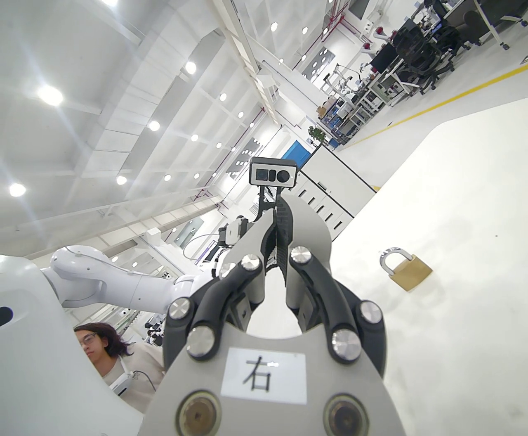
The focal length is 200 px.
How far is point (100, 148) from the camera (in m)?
3.065
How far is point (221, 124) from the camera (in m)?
5.402
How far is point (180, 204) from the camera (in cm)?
641.4
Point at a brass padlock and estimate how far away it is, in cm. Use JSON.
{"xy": [411, 271], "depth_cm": 25.3}
